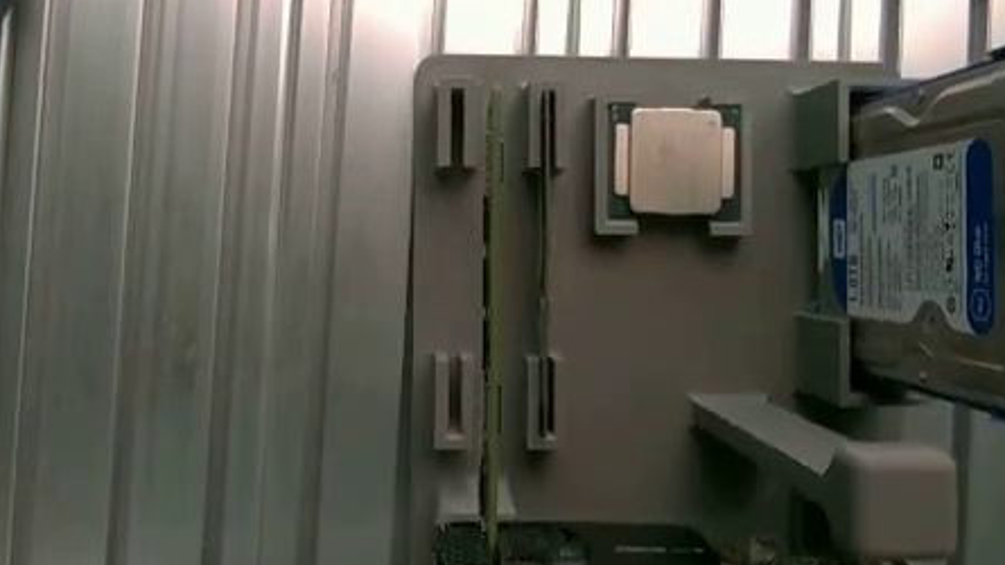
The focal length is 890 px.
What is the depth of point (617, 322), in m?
0.370
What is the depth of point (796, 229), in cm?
37.5
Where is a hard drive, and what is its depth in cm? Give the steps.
Position in the image: (983, 245)
Endpoints: (984, 65), (987, 410)
Size in the image = √((987 − 984)² + (410 − 65)²) = 345 px
Physical size ≈ 10.3 cm
Distance = focal length × physical size / size in the image = 890 × 10.3 / 345 = 26.6 cm
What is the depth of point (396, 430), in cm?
37.2
